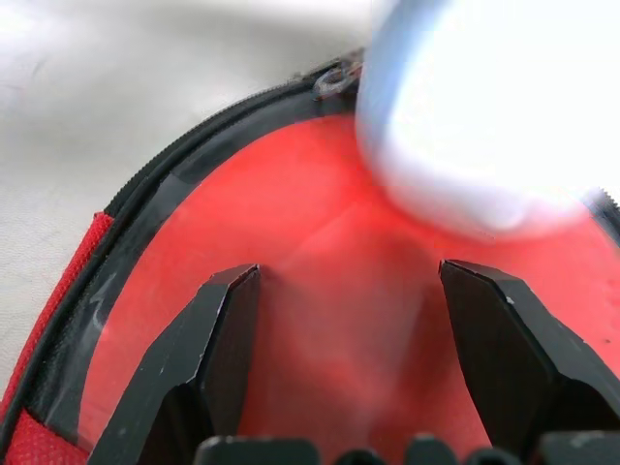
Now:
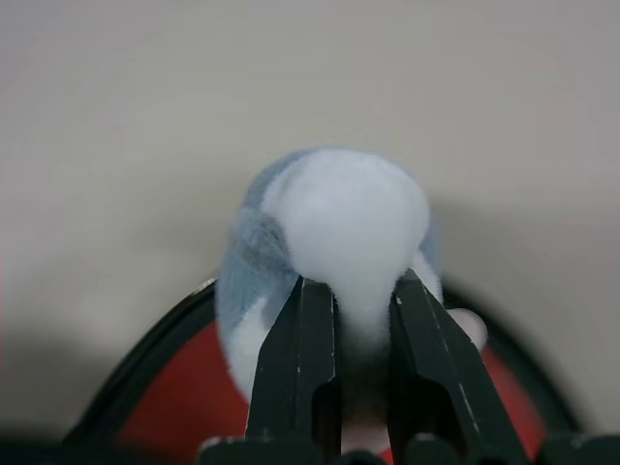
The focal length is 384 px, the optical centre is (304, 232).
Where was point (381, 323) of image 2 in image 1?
moved
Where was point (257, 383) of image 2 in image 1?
on the gripper
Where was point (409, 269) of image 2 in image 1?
on the gripper
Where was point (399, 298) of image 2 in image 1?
on the gripper
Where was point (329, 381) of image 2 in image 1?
on the gripper
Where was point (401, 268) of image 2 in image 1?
moved
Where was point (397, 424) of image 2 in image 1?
on the gripper
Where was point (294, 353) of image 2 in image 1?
on the gripper
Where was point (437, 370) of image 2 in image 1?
on the gripper
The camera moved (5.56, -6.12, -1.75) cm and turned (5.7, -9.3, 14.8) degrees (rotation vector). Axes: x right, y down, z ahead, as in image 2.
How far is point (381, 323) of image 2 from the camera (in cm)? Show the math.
Same point in image 1: it moved, so can't triangulate
Estimated depth ≈ 7.2 cm
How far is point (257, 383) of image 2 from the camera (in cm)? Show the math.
Same point in image 1: it moves with the camera, so can't triangulate
Estimated depth ≈ 6.1 cm
